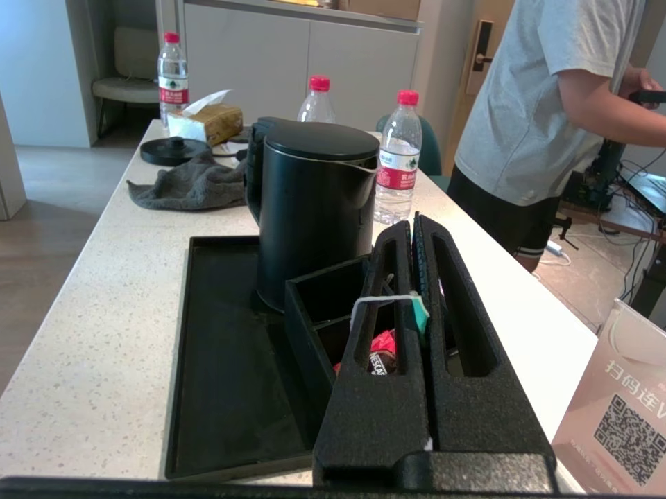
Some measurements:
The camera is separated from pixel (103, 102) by 3790 mm.
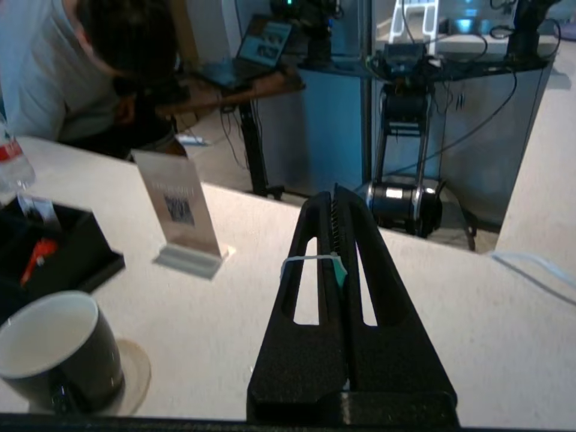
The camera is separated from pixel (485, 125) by 1357 mm.
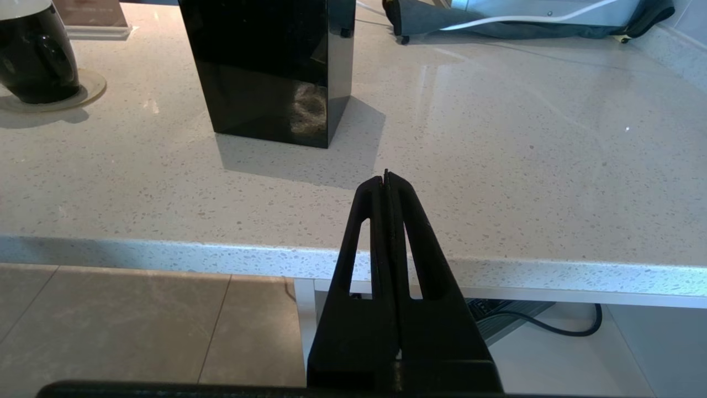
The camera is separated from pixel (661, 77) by 563 mm.
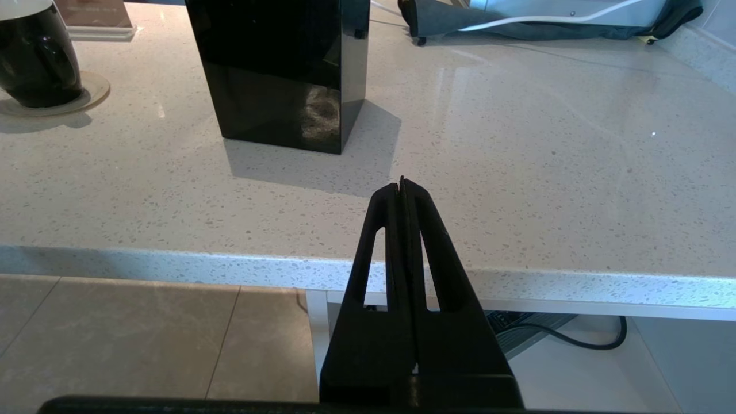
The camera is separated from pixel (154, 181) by 335 mm.
